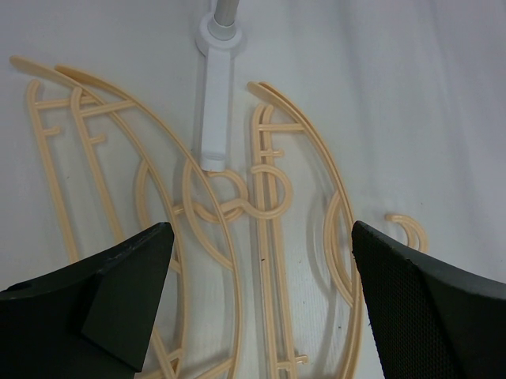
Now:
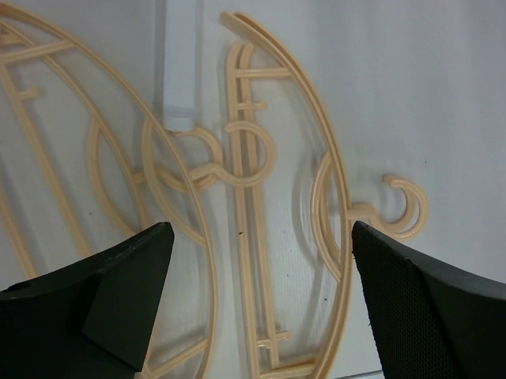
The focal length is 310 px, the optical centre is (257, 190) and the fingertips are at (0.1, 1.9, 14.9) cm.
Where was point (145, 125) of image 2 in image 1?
[185, 166]
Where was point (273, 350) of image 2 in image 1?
[292, 373]
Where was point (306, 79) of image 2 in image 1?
[315, 131]
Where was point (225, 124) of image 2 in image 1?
[250, 167]
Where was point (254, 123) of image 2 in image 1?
[274, 167]
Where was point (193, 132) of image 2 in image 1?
[224, 173]
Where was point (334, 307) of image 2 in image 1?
[348, 335]
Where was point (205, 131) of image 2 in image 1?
[234, 173]
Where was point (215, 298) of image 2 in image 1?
[239, 320]
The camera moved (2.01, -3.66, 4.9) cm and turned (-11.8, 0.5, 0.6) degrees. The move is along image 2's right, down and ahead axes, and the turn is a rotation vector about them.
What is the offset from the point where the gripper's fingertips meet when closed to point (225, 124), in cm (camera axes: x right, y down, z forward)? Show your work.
Same point in image 1: (250, 167)
Lens distortion: small
Corrected for the turn = (250, 167) rotated by (11.8, -0.5, -0.6) degrees = (246, 101)
Parallax in y = 101 - 124 = -23 px
Pixels from centre = 101 - 190 = -89 px
Depth = (focal length * move down - pixels from centre * move ahead) / parallax = (310 * (-3.66) - (-89) * 4.9) / (-23) = (-1134.6 - (-436.1)) / (-23) = -698.5 / (-23) = 30.4 cm
Right of the camera = (x - centre x) * depth / focal length = (225 - 257) * 30.4 / 310 = -3.1 cm
Down from the camera = (y - centre y) * depth / focal length = (124 - 190) * 30.4 / 310 = -6.5 cm
From the fingertips = (right, down, depth) - fingertips = (-3.1, -6.5, 30.4) - (0.1, 1.9, 14.9) = (-3.2, -8.4, 15.5) cm
Between the fingers? no
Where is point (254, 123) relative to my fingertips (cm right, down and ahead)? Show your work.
Same point in image 1: (274, 167)
Lens distortion: small
Corrected for the turn = (274, 167) rotated by (11.8, -0.5, -0.6) degrees = (271, 101)
Parallax in y = 101 - 123 = -22 px
Pixels from centre = 101 - 190 = -89 px
Depth = (focal length * move down - pixels from centre * move ahead) / parallax = (310 * (-3.66) - (-89) * 4.9) / (-22) = (-1134.6 - (-436.1)) / (-22) = -698.5 / (-22) = 31.8 cm
Right of the camera = (x - centre x) * depth / focal length = (254 - 257) * 31.8 / 310 = -0.3 cm
Down from the camera = (y - centre y) * depth / focal length = (123 - 190) * 31.8 / 310 = -6.9 cm
From the fingertips = (right, down, depth) - fingertips = (-0.3, -6.9, 31.8) - (0.1, 1.9, 14.9) = (-0.4, -8.8, 16.9) cm
Between the fingers? no
